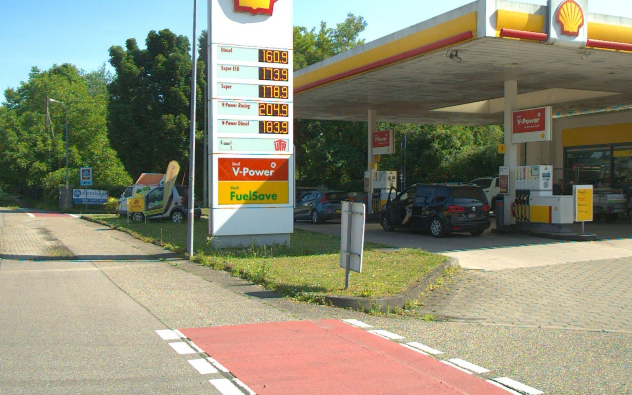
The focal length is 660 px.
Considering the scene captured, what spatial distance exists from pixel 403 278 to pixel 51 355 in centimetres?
655

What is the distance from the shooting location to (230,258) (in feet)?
46.3

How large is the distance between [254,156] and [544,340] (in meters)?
9.54

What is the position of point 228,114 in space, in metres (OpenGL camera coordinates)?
(-2.04, 1.84, -15.48)

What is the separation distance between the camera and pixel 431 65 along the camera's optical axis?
1886cm

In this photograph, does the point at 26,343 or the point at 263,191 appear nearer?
the point at 26,343

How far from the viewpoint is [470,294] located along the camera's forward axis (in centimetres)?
1091

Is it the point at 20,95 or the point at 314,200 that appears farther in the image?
the point at 20,95

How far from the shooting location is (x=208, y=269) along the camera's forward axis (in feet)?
43.0

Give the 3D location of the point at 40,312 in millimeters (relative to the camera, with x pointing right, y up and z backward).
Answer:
(-3492, -1382, -8354)

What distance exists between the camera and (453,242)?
18844mm

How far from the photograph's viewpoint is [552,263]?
14290mm

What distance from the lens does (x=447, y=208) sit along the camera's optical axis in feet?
66.6

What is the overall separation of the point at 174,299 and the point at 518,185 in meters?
14.6

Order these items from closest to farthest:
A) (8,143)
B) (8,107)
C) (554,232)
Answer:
(554,232)
(8,143)
(8,107)

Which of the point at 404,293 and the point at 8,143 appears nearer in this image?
the point at 404,293

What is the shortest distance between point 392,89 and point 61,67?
56732 mm

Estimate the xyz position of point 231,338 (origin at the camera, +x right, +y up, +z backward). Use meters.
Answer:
(-0.90, -1.43, -7.07)

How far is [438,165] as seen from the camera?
43.7 metres

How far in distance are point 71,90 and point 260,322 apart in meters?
59.1

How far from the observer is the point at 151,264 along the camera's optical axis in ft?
46.8

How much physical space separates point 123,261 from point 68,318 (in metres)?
7.14

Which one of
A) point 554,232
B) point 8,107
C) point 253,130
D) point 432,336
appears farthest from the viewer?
point 8,107
